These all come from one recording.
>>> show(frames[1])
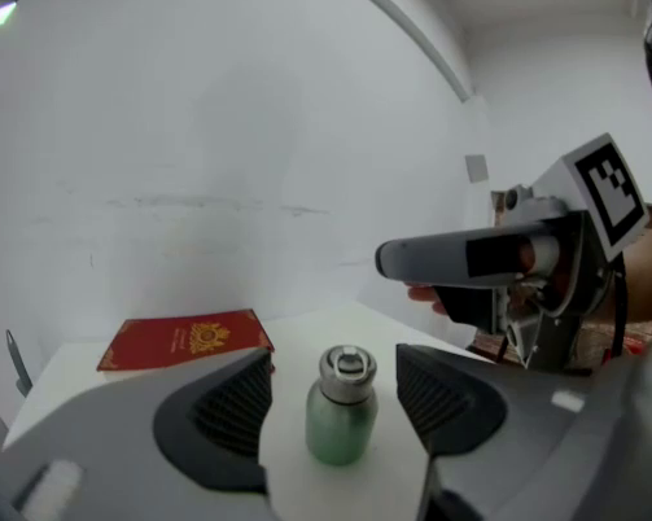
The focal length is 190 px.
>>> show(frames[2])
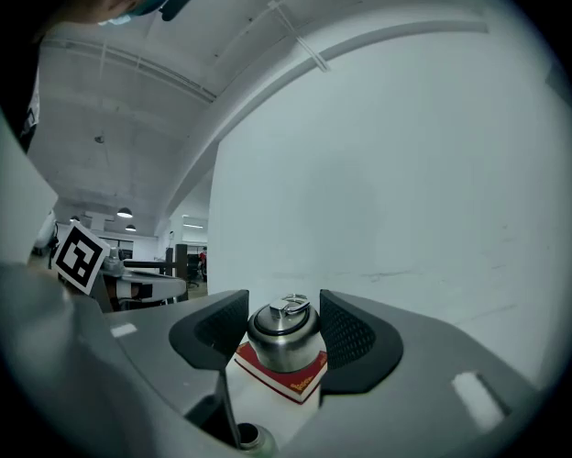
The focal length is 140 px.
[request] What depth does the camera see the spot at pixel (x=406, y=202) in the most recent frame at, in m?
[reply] Relative to the camera, the spot at pixel (x=406, y=202) in the most recent frame sits at a depth of 0.277 meters.
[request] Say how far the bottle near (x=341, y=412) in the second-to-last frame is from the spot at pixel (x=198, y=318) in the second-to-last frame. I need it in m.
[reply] The distance of the bottle near (x=341, y=412) in the second-to-last frame from the spot at pixel (x=198, y=318) in the second-to-last frame is about 0.349 meters.
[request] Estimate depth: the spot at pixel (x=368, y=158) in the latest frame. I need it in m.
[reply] The spot at pixel (x=368, y=158) in the latest frame is at a depth of 0.341 meters.
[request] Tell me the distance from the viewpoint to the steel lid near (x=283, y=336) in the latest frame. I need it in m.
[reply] The z-distance from the camera to the steel lid near (x=283, y=336) in the latest frame is 0.068 meters.
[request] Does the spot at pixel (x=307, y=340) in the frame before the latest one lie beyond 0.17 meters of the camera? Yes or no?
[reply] Yes.
